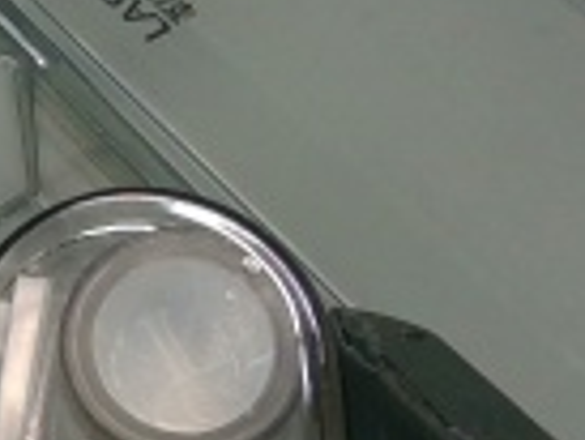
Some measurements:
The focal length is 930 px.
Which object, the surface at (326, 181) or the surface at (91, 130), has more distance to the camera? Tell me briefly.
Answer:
The surface at (326, 181) is further away.
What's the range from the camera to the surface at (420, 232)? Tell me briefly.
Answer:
Roughly 19.2 cm.
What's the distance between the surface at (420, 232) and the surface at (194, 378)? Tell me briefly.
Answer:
11.5 cm
